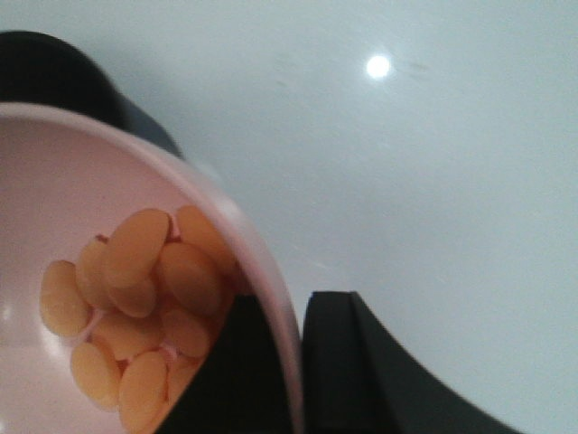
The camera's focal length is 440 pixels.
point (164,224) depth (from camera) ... 14.0 centimetres.
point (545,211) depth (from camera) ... 25.1 centimetres.
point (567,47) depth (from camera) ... 26.7 centimetres.
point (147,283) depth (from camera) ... 14.5 centimetres.
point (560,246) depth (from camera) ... 24.6 centimetres.
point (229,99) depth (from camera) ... 30.8 centimetres.
